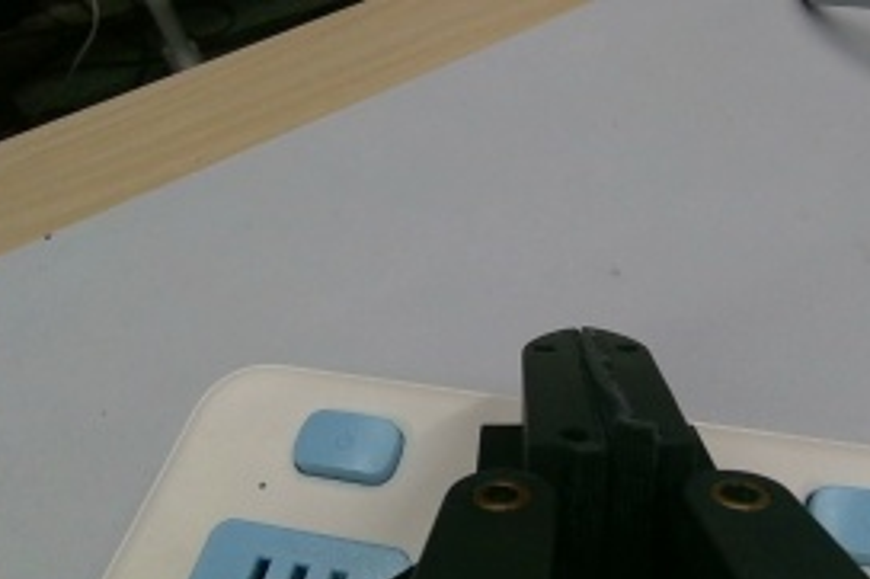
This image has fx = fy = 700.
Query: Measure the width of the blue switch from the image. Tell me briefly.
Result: 12 mm or so.
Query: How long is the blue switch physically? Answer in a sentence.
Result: I'd put the blue switch at 18 mm.
